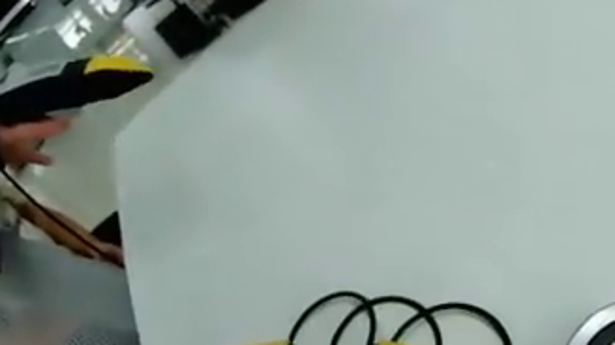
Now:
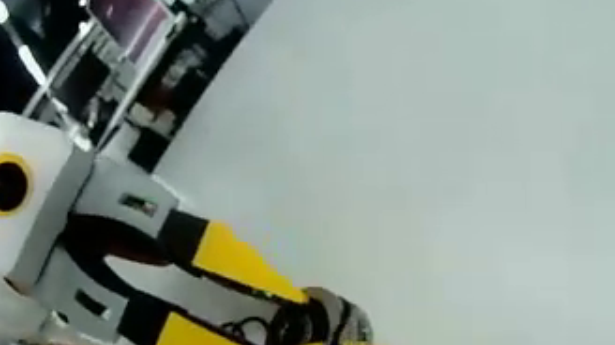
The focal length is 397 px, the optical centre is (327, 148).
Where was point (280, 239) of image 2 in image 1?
[497, 196]
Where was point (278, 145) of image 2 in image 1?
[463, 63]
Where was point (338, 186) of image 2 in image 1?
[598, 153]
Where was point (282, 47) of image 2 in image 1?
out of view
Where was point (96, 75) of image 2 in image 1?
out of view
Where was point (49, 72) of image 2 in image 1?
out of view
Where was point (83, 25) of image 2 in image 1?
out of view
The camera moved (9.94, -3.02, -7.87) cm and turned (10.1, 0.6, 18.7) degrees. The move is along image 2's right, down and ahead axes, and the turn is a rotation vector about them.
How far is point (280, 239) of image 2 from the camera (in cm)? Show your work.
Same point in image 1: (497, 196)
Lens distortion: too large to triangulate
Depth ≈ 22.1 cm
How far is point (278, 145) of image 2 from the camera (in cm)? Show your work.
Same point in image 1: (463, 63)
Lens distortion: too large to triangulate
Depth ≈ 29.9 cm
